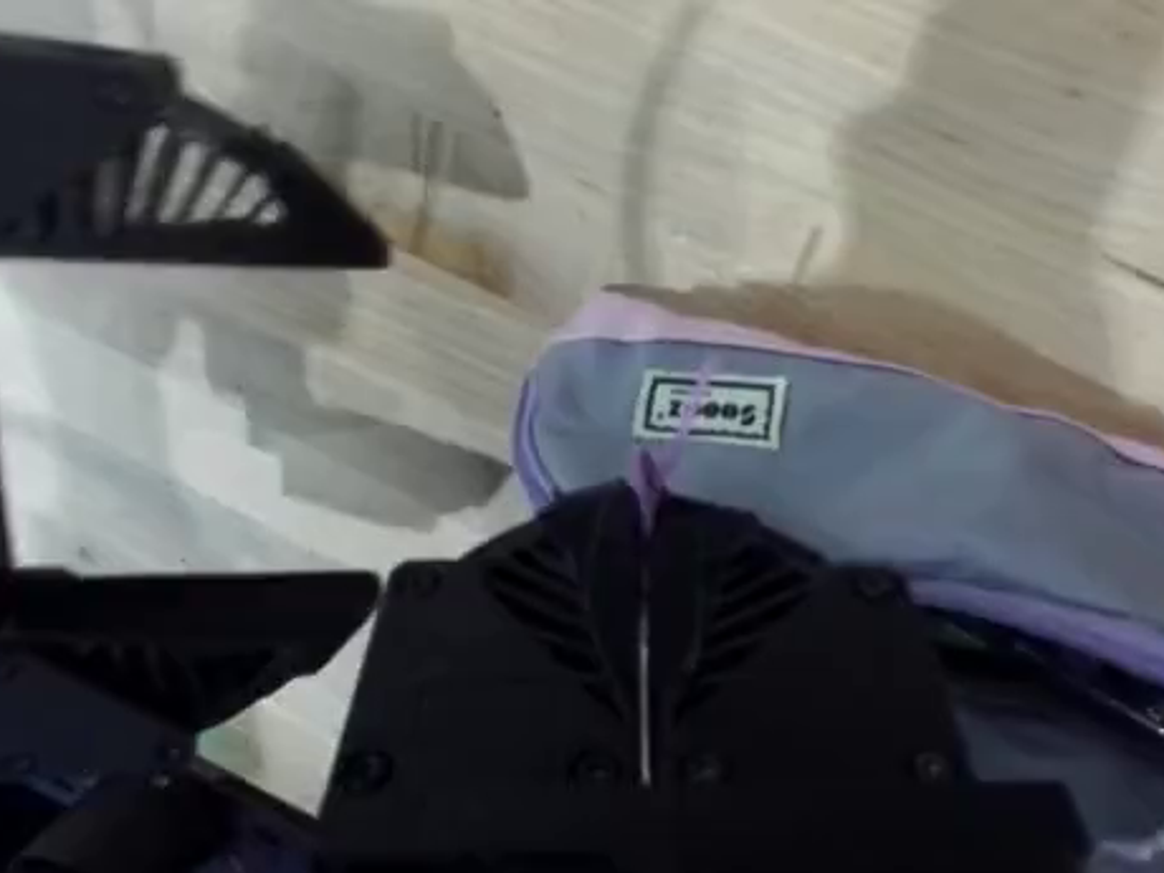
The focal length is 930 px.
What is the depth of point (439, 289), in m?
0.32
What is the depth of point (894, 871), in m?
0.10
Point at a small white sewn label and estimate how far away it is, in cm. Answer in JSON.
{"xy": [740, 408], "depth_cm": 24.7}
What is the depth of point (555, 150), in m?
0.29
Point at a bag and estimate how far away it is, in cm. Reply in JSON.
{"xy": [1081, 552], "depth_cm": 21.3}
